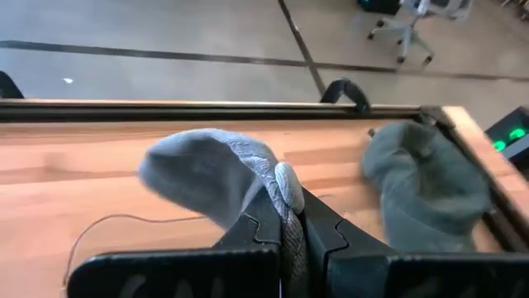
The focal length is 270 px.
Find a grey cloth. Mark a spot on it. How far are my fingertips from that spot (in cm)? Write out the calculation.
Where the fingertips would meet: at (291, 197), depth ≈ 11.0 cm
Grey cloth: at (431, 185), depth ≈ 41.4 cm
Ahead = object depth − fingertip depth = 41.4 − 11.0 = 30.4 cm
Right of the fingertips ≈ 24.7 cm
Down from the fingertips ≈ 3.4 cm
Total distance = √(ahead² + right² + down²) = √(30.4² + 24.7² + 3.4²) = 39.3 cm
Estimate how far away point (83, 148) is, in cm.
36.2
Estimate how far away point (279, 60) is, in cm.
207.7
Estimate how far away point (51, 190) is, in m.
0.320
